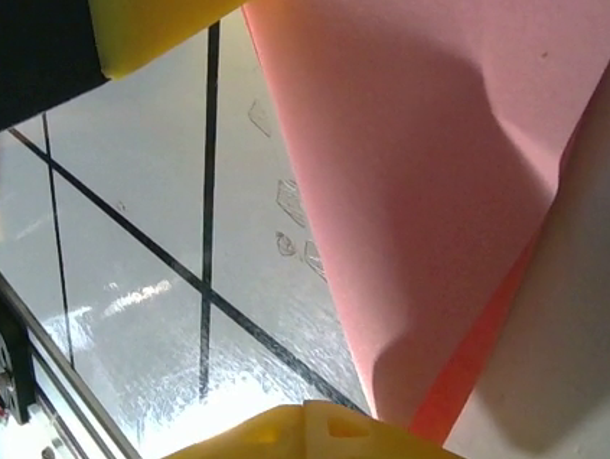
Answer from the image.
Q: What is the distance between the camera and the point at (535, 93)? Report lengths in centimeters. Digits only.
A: 7.1
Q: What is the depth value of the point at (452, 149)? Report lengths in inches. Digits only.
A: 3.2
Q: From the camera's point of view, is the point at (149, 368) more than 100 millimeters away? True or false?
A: true
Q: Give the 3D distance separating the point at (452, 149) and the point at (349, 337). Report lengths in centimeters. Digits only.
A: 4.3
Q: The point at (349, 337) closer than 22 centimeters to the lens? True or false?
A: true
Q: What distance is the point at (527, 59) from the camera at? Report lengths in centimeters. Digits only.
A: 7.1
